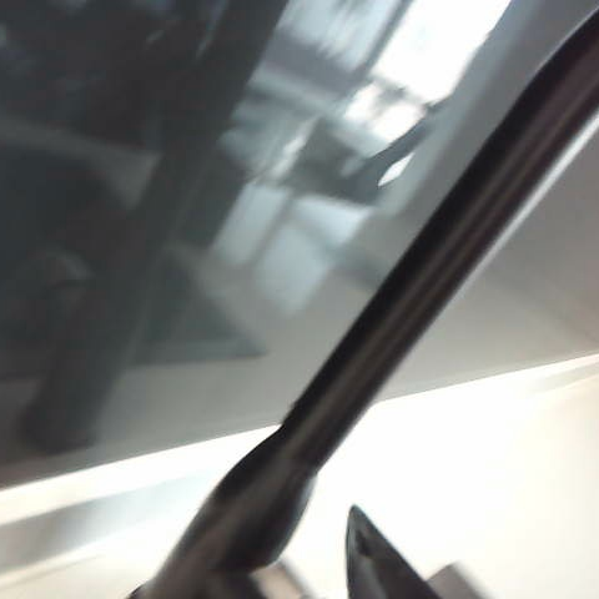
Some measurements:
Q: Determine if the end effector, advanced 20 cm along its pointing direction, would still be short of the faucet at [406, 300].
(A) No
(B) Yes
A: (A) No
Q: Which way must you shift to be aligned with the faucet at [406, 300]: left or right?
(A) right
(B) left
A: (A) right
